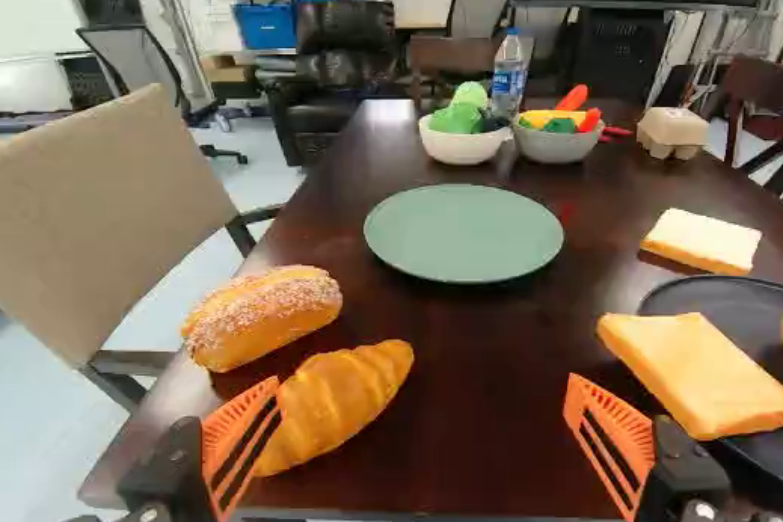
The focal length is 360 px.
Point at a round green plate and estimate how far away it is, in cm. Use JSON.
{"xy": [466, 233], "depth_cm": 46.9}
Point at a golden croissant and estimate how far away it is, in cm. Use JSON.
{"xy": [338, 403], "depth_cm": 24.0}
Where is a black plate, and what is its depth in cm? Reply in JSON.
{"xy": [773, 457], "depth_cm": 23.9}
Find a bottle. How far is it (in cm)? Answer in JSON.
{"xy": [509, 74], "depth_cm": 70.7}
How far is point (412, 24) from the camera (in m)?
3.391
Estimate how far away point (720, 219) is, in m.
0.511
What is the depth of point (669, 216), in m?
0.483
